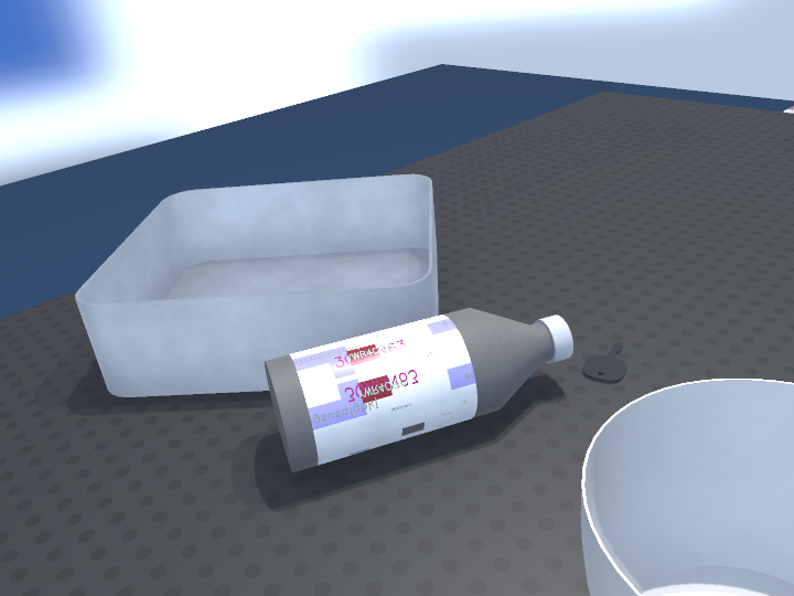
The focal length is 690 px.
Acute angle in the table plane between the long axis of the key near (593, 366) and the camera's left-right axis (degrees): 57
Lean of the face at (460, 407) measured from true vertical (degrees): 10
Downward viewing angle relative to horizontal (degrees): 29
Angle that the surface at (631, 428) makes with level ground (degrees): 88
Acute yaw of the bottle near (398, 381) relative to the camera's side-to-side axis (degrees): 19
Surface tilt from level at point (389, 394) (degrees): 62
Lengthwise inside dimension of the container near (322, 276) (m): 0.25
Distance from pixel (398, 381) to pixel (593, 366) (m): 0.16
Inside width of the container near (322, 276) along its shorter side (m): 0.22
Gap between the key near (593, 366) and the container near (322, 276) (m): 0.10
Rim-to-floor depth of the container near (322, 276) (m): 0.07
